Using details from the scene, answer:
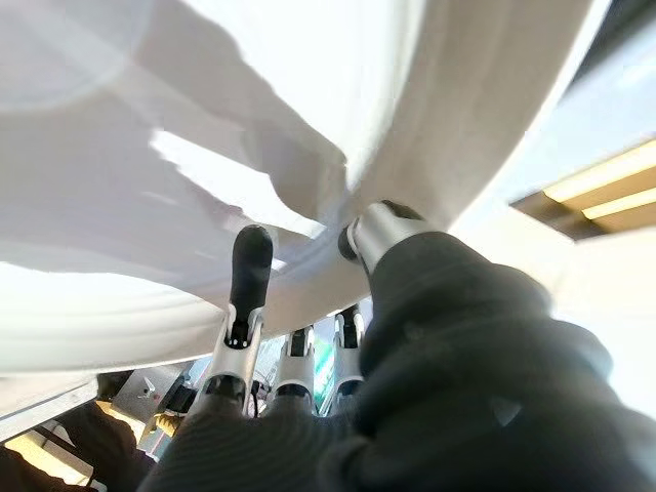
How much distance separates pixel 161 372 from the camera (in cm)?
160.5

